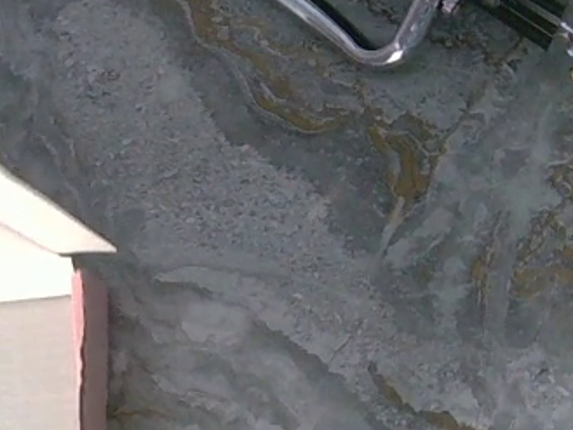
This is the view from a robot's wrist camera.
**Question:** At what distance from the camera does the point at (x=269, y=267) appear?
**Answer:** 0.237 m.

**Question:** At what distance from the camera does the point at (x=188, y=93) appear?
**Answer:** 0.260 m.

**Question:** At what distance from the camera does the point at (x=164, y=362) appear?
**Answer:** 0.234 m.

